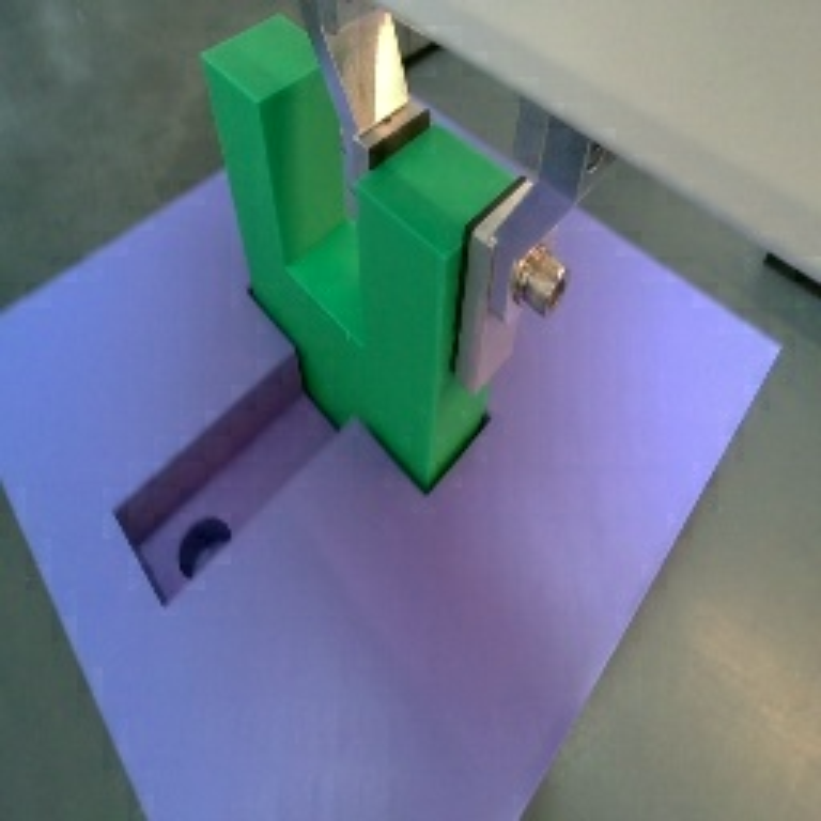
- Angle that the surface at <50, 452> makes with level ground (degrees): 1
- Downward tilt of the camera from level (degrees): 53
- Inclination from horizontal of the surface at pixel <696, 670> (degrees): 0
